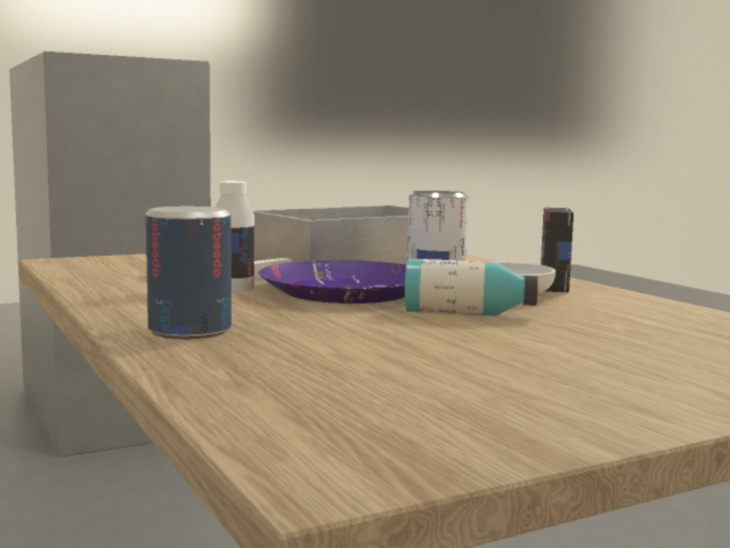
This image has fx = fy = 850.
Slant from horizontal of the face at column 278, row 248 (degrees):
90 deg
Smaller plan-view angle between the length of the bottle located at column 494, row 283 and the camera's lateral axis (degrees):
9 deg
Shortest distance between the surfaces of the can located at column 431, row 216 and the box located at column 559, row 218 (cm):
9 centimetres
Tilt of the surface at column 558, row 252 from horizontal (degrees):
90 deg
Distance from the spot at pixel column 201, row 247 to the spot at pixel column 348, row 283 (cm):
32 centimetres
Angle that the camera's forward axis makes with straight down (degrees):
81 deg
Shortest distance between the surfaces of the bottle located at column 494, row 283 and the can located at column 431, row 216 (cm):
15 centimetres
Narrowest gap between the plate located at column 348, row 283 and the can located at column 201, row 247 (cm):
12 centimetres
